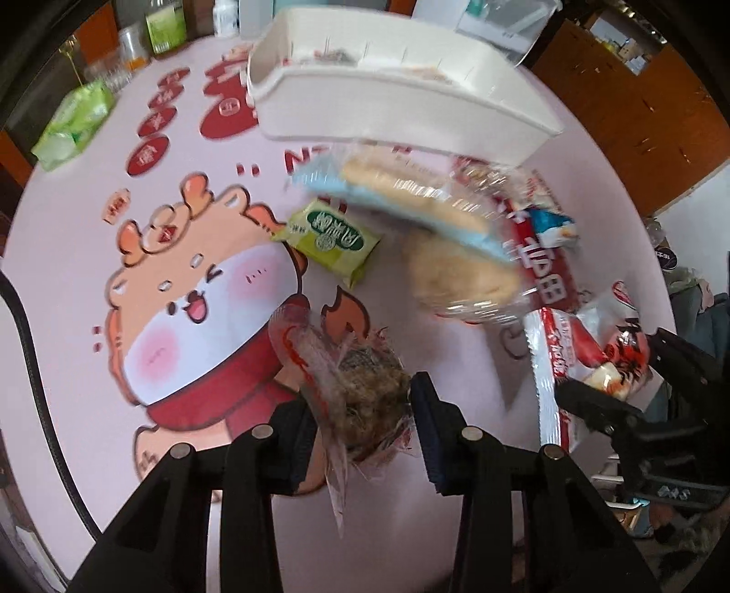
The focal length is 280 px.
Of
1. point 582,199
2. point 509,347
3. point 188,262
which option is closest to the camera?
point 188,262

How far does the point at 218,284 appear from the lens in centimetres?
17.7

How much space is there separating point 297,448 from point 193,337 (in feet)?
0.44

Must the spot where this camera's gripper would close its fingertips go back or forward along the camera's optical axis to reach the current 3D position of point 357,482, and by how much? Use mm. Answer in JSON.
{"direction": "forward", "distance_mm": 30}

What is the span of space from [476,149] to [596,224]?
0.23 metres

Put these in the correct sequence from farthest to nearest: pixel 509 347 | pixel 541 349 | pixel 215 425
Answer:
pixel 509 347
pixel 215 425
pixel 541 349

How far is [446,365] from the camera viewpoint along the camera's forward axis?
192 mm

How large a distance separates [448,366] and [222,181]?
0.769ft

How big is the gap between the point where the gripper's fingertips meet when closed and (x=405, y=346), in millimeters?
67

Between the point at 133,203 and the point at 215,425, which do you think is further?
the point at 133,203

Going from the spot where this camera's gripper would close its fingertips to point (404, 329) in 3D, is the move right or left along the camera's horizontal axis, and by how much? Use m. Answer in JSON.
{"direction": "right", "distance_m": 0.030}

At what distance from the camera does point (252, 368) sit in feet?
0.55

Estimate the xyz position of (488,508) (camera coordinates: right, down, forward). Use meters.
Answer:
(0.028, 0.045, 0.047)

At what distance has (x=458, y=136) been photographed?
222 mm

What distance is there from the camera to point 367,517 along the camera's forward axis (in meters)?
0.15

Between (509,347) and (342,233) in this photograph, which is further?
(509,347)

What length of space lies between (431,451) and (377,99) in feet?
0.78

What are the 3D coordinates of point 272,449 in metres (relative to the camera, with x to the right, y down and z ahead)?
(-0.026, 0.041, 0.071)

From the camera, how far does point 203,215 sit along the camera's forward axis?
0.617ft

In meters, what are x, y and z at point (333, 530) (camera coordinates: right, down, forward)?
(-0.020, 0.151, 0.147)

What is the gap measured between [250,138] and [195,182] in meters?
0.07

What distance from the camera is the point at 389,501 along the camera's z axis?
160mm

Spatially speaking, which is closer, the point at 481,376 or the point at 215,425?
the point at 215,425

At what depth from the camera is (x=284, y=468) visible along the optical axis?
0.07 m

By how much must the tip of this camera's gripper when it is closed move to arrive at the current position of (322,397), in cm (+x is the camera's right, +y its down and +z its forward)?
(-1.3, -0.4, -3.8)

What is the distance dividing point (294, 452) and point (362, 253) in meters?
0.14

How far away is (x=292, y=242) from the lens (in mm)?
181
